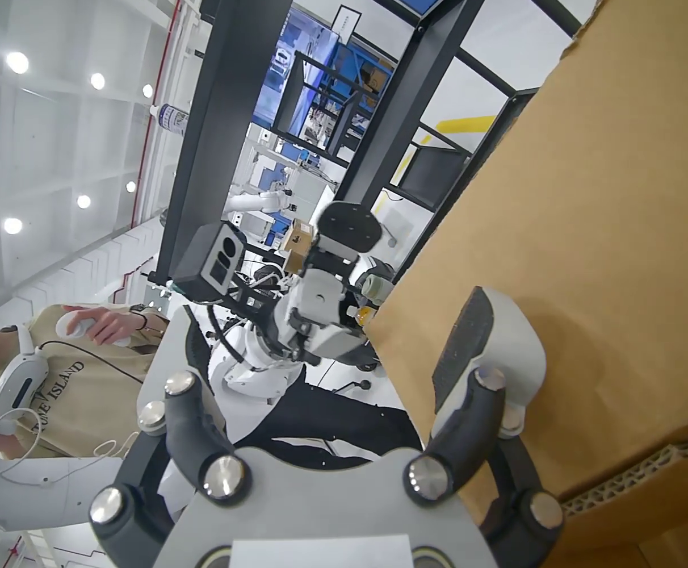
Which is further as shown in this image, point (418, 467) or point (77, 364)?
point (77, 364)

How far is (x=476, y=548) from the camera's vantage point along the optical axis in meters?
0.061

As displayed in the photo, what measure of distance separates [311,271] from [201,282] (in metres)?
0.093

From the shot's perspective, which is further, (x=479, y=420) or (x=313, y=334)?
(x=313, y=334)

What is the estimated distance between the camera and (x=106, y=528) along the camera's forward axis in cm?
6.2

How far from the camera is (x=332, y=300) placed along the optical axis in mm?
254

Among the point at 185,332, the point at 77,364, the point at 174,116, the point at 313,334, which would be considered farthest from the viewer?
the point at 77,364

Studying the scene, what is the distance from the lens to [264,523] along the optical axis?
2.36 inches

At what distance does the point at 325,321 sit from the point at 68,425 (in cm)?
70.0

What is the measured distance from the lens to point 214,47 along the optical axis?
0.415 meters

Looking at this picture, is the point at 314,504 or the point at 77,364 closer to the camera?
the point at 314,504

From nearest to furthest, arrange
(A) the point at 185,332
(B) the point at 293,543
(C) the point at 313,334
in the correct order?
(B) the point at 293,543 → (A) the point at 185,332 → (C) the point at 313,334

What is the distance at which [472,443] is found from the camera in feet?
0.220

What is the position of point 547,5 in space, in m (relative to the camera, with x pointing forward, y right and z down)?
(0.409, 0.337, -0.459)

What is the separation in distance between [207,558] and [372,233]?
22.2 cm

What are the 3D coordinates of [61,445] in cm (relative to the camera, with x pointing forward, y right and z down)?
(51.7, -58.0, 33.3)

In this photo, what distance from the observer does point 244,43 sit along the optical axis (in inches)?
19.18

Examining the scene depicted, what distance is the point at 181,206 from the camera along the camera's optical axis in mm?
509

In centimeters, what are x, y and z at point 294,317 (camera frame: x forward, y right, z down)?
(24.5, -4.6, 3.4)

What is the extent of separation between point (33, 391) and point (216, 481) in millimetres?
856

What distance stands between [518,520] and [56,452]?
2.692 feet

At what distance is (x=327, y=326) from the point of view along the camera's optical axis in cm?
24.3

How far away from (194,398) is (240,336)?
290mm
